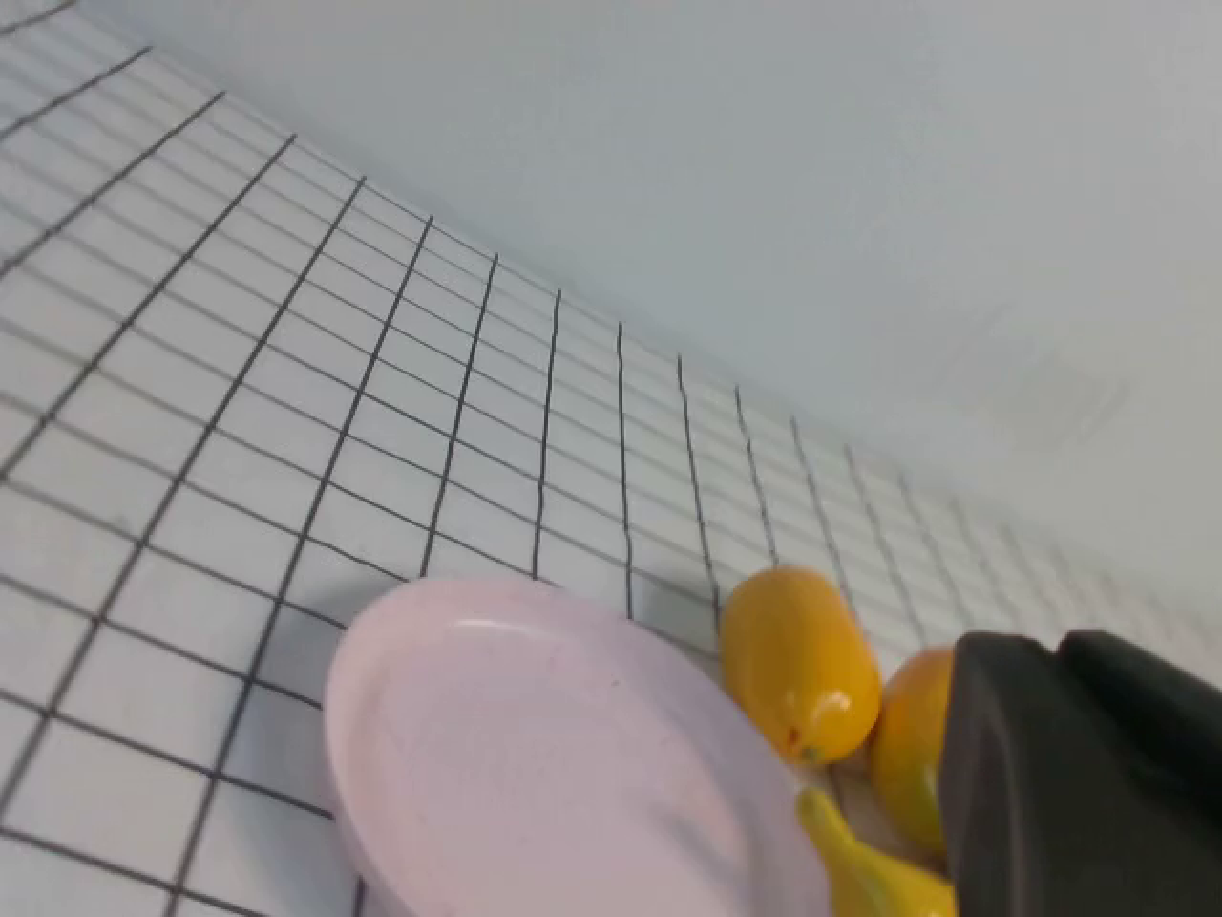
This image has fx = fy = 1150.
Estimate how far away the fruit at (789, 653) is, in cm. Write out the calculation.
True size ≈ 8.9 cm
Opposite edges: (747, 579), (847, 753)
Size in pixels = √((847 − 747)² + (753 − 579)²) = 201 px
Depth = focal length × true size / size in pixels = 1150 × 8.9 / 201 = 50.9 cm
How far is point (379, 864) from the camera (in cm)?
31.6
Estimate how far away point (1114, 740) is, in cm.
8.9
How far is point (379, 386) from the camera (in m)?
0.55
